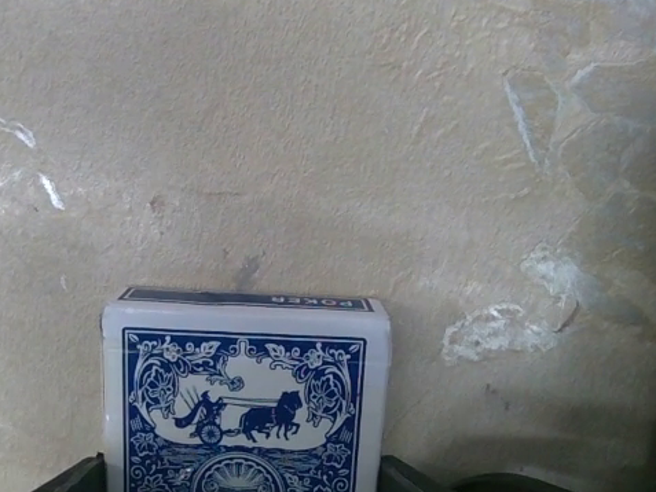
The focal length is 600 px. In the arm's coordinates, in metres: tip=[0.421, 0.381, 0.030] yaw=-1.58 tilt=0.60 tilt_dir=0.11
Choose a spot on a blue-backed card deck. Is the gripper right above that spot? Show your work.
Blue-backed card deck: pixel (249, 373)
Where the gripper would land: (240, 466)
Error right in the picture ≈ 0.003 m
Error up in the picture ≈ 0.028 m
Picture right, in the arm's axes = (cos(yaw), sin(yaw)) = (cos(-1.58), sin(-1.58)) = (-0.009, -1.000)
Picture up, in the arm's axes = (-sin(yaw), cos(yaw)) = (1.000, -0.009)
Move = error right · picture right + error up · picture up = 0.003 · (-0.009, -1.000) + 0.028 · (1.000, -0.009) = (0.028, -0.003) m
Goal = tip + move = (0.421, 0.381) + (0.028, -0.003) = (0.449, 0.378) m
Length of the move = √(0.028² + (-0.003)²) = 0.028 m
Lined up (within 0.02 m)? 0.028 ≥ 0.02, so no
